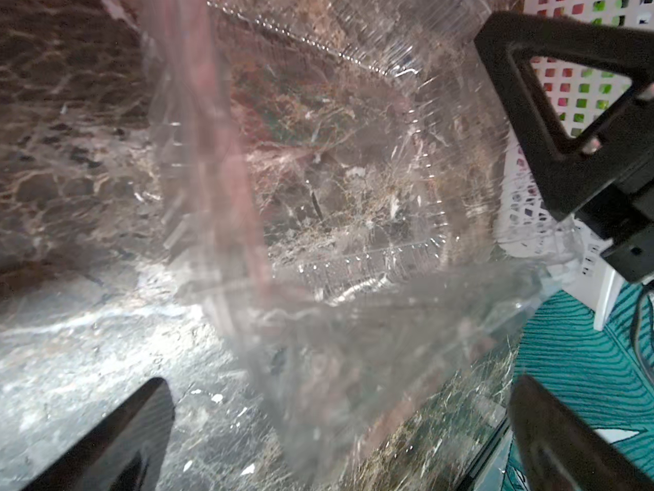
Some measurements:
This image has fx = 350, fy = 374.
jaw alignment to the container @ <333, 166> (millimeters) = 2 left, then 20 up
end effector to the container @ <333, 166> axial (millimeters) = 106
